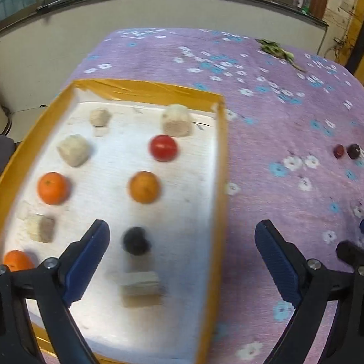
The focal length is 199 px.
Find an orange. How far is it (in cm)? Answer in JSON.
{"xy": [144, 187], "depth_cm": 18.2}
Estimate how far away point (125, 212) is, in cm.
19.1
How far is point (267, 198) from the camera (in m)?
0.21
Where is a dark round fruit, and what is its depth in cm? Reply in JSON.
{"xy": [136, 240], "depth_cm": 16.0}
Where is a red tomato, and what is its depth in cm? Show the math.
Location: (164, 147)
Endpoints: (148, 148), (178, 148)
Apparent size = 178 − 148 = 30 px
True size ≈ 3.3 cm
Depth = focal length × true size / apparent size = 199 × 3.3 / 30 = 21.9 cm
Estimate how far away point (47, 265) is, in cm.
6.3
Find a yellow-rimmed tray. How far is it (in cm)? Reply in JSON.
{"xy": [222, 170], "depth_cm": 19.2}
